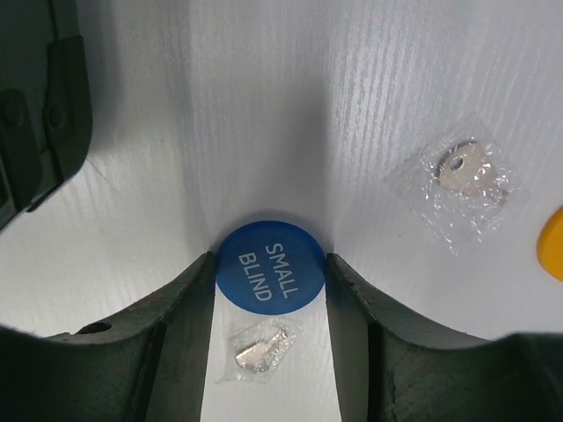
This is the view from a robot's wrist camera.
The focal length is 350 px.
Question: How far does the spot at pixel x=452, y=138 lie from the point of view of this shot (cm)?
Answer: 12.6 cm

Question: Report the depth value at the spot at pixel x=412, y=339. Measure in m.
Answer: 0.063 m

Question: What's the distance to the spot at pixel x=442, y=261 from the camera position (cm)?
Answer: 15.2 cm

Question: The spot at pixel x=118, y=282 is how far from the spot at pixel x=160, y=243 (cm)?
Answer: 3.1 cm

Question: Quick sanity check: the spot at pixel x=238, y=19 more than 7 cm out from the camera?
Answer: Yes

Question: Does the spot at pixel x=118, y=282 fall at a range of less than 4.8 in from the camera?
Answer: No

